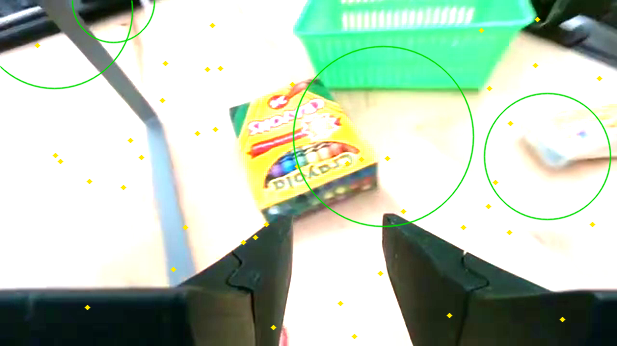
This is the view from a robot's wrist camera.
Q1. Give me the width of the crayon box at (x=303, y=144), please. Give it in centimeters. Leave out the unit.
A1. 7.1

